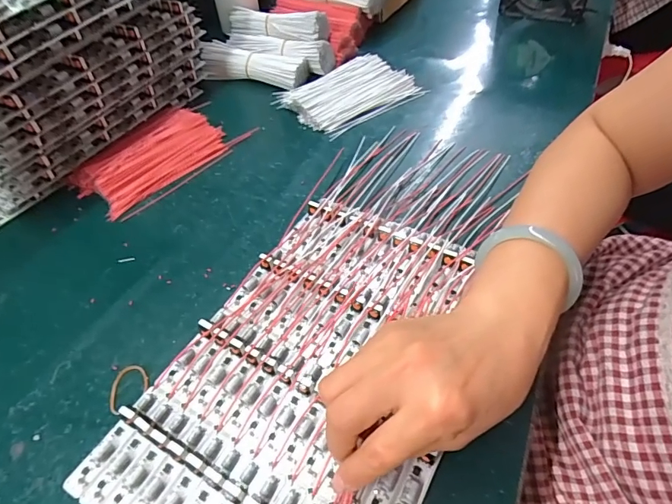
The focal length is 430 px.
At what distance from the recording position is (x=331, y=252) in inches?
14.78

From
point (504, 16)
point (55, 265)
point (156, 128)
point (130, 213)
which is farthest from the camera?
point (504, 16)

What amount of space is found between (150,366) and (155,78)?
0.352 meters

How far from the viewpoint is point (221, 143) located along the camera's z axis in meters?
0.496

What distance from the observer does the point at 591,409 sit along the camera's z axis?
0.334 m

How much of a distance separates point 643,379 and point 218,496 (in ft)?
0.970

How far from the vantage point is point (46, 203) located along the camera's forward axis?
446mm

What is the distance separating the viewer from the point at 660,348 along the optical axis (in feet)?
0.984

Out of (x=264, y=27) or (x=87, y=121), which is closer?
(x=87, y=121)

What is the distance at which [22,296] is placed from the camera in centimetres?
36.4

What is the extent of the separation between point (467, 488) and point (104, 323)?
289 mm

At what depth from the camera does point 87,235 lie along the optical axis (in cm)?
41.0

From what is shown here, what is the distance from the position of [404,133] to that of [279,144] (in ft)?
0.473

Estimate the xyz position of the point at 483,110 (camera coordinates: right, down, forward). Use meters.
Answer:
(0.173, -0.167, 0.505)

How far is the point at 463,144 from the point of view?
465 mm

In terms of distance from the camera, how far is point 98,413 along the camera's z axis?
0.295 metres

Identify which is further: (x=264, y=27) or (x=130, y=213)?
(x=264, y=27)

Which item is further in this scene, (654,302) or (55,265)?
(55,265)

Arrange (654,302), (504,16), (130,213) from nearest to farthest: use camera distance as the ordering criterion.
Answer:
(654,302) → (130,213) → (504,16)

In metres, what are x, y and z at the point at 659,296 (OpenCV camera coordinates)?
(0.249, 0.034, 0.328)

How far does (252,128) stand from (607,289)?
0.407 m

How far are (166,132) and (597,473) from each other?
50.9cm

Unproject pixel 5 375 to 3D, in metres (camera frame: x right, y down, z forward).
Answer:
(-0.242, 0.090, 0.316)
